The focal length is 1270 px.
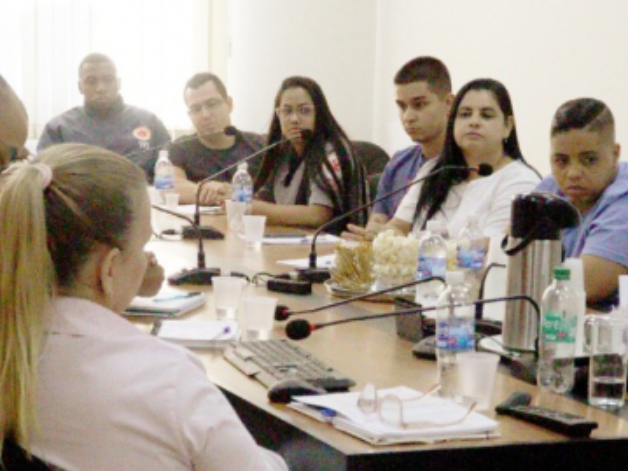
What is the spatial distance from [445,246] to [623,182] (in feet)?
1.65

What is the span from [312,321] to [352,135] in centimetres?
470

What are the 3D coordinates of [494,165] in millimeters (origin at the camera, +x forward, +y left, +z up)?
(4000, -571, 222)

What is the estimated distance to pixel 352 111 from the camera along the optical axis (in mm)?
7325

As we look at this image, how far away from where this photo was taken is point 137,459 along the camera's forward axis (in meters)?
1.43

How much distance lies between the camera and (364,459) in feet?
5.58

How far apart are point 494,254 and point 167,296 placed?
3.38 feet

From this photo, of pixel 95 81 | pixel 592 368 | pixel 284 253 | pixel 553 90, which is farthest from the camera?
pixel 95 81

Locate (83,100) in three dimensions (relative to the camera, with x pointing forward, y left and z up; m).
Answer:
(6.85, 1.23, 0.72)

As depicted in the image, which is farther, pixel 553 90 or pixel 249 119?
pixel 249 119

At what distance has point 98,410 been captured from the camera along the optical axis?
1435 millimetres

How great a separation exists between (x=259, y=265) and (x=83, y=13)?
11.9 feet

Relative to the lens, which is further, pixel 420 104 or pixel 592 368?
pixel 420 104

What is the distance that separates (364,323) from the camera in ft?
9.14

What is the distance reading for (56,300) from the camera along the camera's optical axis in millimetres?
1503

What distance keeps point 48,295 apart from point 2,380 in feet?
0.42

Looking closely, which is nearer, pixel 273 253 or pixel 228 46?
pixel 273 253

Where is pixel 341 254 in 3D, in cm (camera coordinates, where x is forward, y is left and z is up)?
(324, -7, -5)

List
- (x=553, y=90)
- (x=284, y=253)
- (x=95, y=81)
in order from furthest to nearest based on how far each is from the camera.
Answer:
(x=95, y=81) → (x=553, y=90) → (x=284, y=253)

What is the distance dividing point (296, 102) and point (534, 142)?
1328mm

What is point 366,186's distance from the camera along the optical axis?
16.5 ft

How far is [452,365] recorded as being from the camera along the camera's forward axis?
2.19 metres

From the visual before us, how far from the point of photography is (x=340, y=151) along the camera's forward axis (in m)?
5.00
